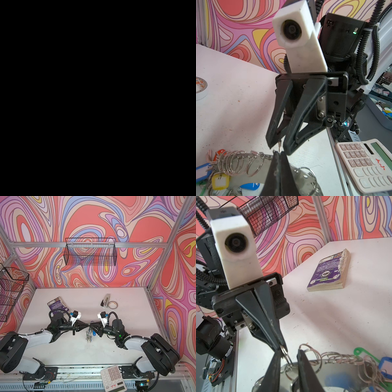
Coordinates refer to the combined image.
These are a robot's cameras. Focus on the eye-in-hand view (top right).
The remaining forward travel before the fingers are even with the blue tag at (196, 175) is 0.049 metres.
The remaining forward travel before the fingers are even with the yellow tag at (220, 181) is 0.030 metres.
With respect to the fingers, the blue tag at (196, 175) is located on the left.
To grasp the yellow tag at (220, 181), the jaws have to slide left.
